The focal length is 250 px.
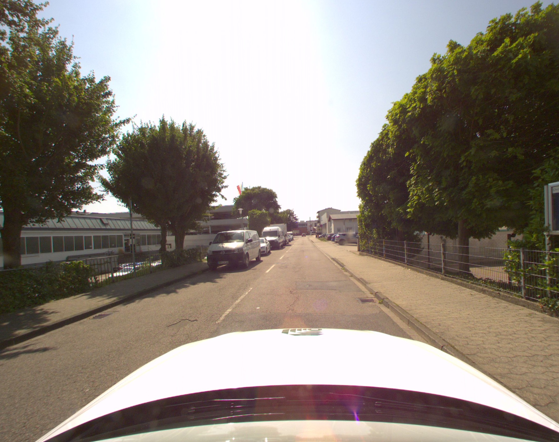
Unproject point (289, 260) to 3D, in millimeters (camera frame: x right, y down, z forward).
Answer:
(646, 2399, 14892)

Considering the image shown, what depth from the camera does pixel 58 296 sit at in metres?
7.12

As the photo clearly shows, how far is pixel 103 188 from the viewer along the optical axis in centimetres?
1254

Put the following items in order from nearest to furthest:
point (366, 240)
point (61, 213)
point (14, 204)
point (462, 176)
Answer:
point (462, 176), point (14, 204), point (61, 213), point (366, 240)

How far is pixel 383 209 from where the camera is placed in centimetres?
1136

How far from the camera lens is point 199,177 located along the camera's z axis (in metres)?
13.1

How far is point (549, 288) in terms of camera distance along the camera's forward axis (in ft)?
11.6

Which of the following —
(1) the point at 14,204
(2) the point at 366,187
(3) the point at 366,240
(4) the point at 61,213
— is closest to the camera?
(1) the point at 14,204

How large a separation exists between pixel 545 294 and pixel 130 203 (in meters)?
14.6

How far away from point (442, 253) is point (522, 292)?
2.60 m

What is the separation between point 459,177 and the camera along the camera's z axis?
5920 mm

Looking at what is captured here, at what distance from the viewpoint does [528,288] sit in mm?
3925

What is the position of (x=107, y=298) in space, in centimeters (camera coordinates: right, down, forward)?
(-453, 205, 685)

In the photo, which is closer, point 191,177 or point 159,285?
point 159,285

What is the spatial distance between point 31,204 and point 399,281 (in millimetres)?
10495

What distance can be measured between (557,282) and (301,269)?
8.28 meters

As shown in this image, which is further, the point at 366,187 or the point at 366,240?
the point at 366,240

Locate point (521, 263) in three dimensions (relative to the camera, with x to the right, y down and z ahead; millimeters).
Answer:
(4319, 748, 4038)

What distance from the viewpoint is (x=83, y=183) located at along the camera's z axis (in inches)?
363

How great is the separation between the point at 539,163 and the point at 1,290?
1125 centimetres

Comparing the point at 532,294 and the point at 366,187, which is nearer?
the point at 532,294

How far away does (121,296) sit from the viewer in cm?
718

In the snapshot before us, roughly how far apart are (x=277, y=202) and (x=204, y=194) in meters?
37.7
